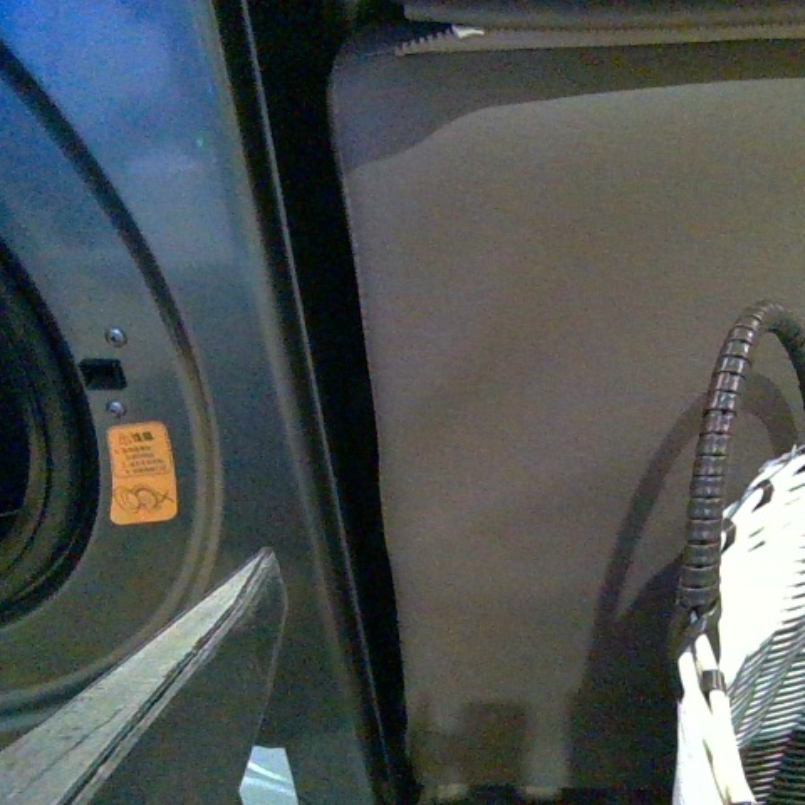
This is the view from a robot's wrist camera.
(1) On which side, left or right, of the fingers is the orange sticker?
A: left B: right
Solution: A
(2) With respect to the gripper, is the dark handle located on the left or on the right?
A: left B: right
Solution: B
(3) What's the camera's distance to the orange sticker?
A: 0.320 m B: 0.513 m
Solution: A
